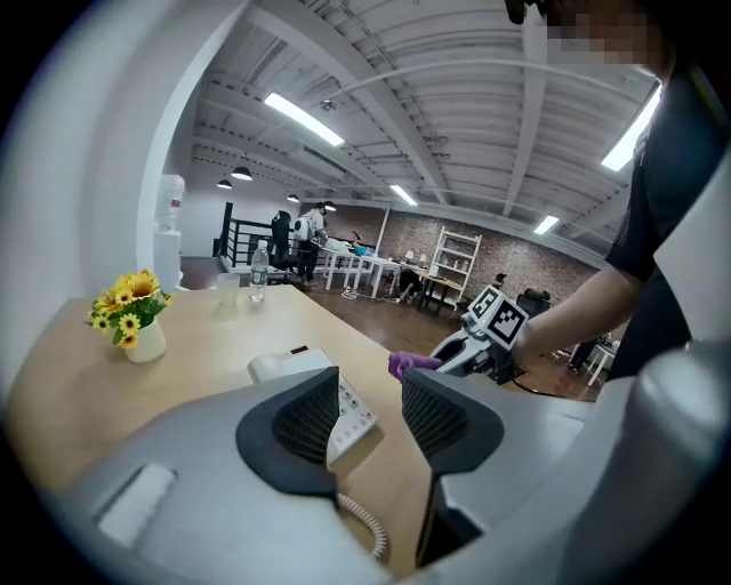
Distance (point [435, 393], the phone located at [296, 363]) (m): 0.309
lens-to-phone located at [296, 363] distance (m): 0.306
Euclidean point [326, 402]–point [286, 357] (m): 0.276
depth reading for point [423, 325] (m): 3.045
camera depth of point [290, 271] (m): 2.867
